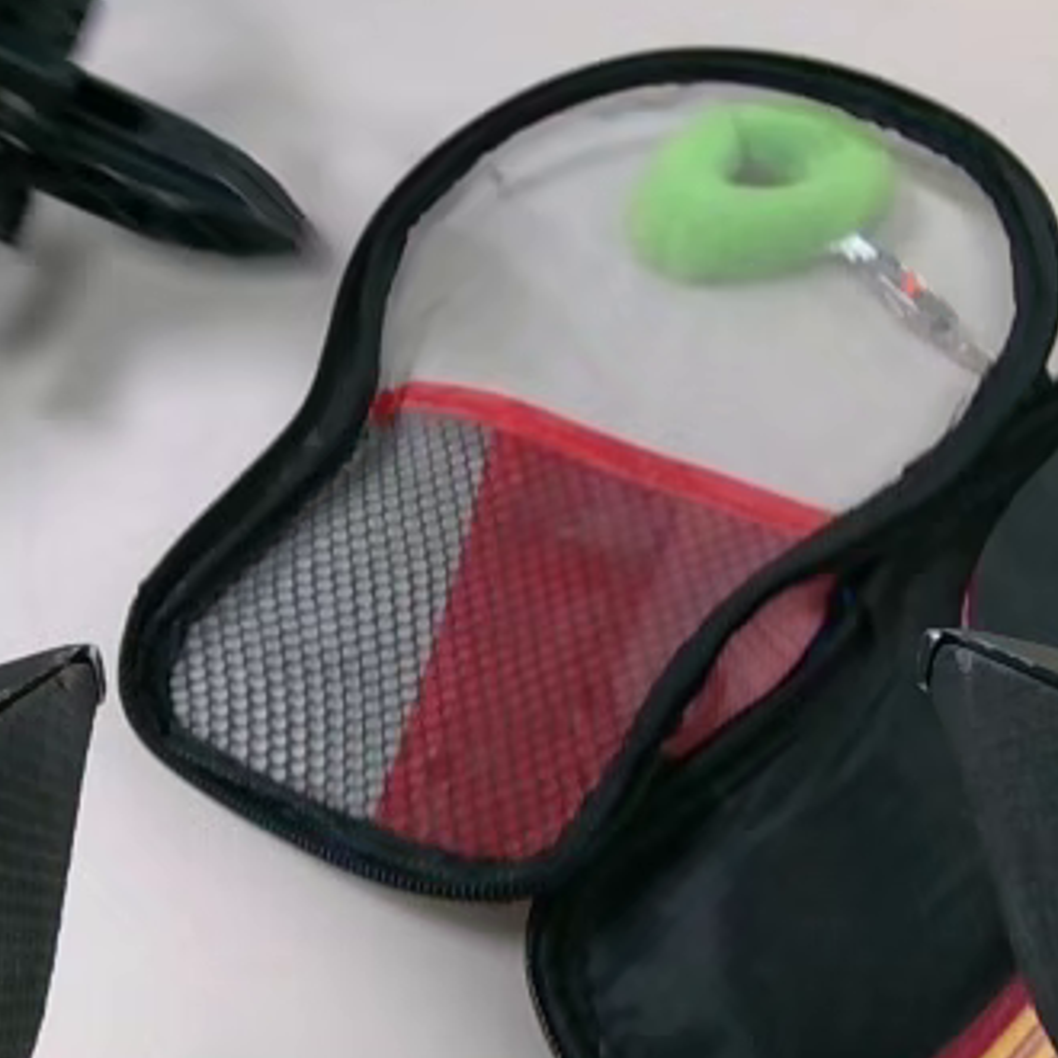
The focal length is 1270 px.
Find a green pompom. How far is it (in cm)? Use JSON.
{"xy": [748, 197], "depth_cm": 33.4}
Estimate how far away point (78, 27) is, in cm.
33.0
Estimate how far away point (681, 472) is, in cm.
28.7
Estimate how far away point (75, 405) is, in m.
0.33
